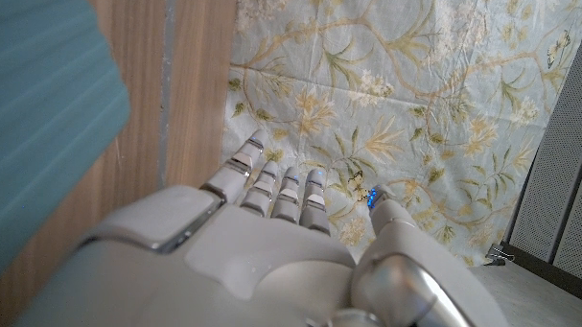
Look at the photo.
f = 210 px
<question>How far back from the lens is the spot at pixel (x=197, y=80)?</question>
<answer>Around 318 mm.</answer>
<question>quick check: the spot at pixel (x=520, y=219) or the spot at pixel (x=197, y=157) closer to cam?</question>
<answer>The spot at pixel (x=197, y=157).</answer>
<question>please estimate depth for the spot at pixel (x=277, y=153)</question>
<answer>Around 525 mm.</answer>
